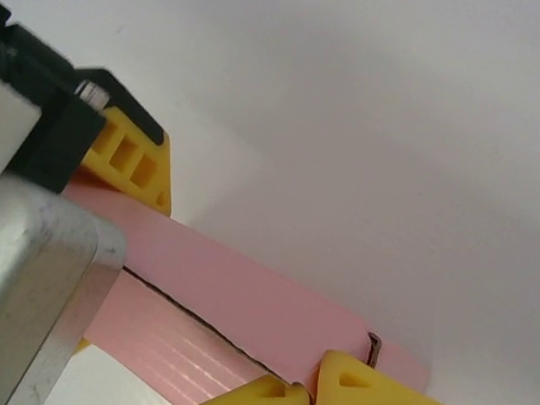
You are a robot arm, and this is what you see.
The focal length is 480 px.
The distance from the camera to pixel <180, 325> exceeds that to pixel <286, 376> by 0.024 metres.
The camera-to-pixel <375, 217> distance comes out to 0.229 metres.
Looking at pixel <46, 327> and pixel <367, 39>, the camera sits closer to pixel <46, 327>.
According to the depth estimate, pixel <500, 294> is 0.192 metres from the camera.
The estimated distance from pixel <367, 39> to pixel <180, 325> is 0.218 metres.
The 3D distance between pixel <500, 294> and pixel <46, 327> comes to 0.177 metres.
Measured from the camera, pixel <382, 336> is 0.206 metres away.
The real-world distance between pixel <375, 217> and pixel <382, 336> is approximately 0.057 metres.
